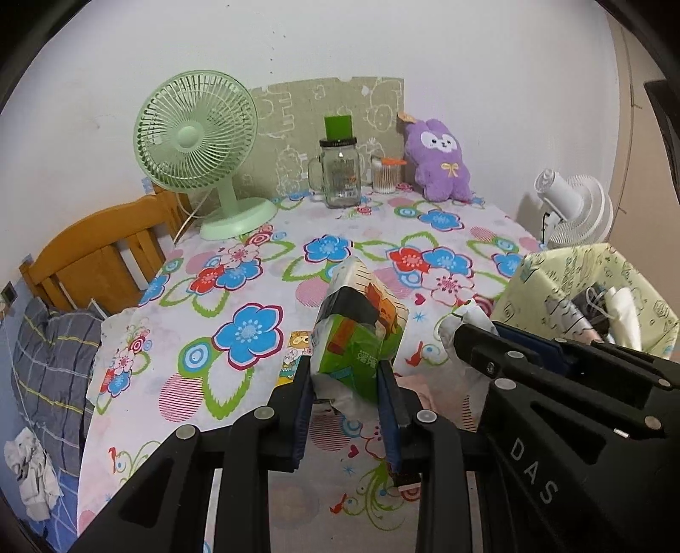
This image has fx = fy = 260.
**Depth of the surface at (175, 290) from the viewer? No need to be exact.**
About 34 centimetres from the camera.

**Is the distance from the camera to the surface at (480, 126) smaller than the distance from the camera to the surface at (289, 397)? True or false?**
False

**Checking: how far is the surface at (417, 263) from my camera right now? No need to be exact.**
It's roughly 34 centimetres from the lens.

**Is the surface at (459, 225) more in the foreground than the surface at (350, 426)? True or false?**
False

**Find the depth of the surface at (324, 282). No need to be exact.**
Roughly 33 centimetres.

